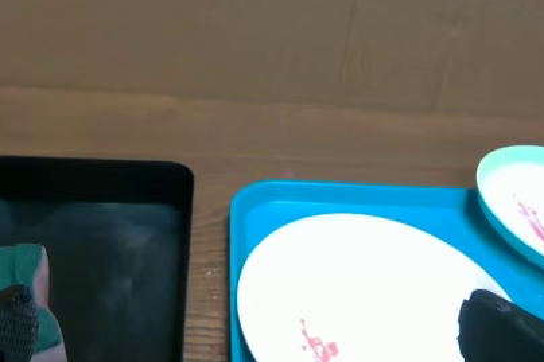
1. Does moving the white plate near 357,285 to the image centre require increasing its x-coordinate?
No.
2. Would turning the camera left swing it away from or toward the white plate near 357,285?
Away from.
